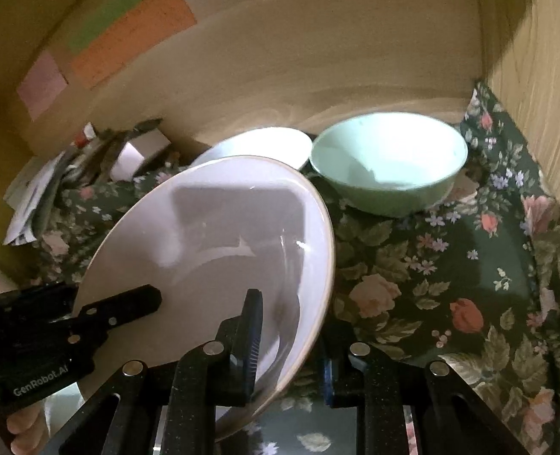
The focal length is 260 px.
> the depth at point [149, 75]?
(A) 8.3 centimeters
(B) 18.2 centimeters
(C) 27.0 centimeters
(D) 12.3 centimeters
(C) 27.0 centimeters
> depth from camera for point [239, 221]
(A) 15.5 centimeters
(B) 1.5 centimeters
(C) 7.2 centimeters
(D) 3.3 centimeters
(A) 15.5 centimeters
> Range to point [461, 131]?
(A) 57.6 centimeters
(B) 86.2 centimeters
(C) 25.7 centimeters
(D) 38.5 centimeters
(C) 25.7 centimeters
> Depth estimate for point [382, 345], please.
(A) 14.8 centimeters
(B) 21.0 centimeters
(A) 14.8 centimeters
